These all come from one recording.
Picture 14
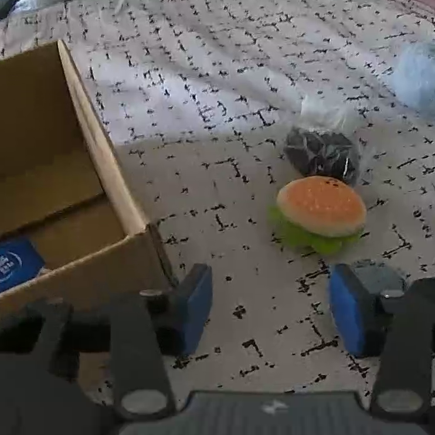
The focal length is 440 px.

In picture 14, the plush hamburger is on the right.
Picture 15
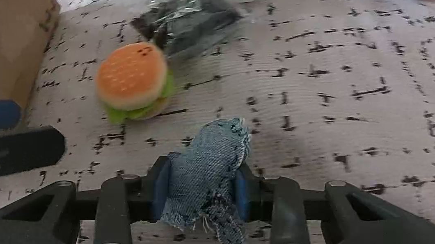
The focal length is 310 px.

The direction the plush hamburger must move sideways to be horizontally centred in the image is right.
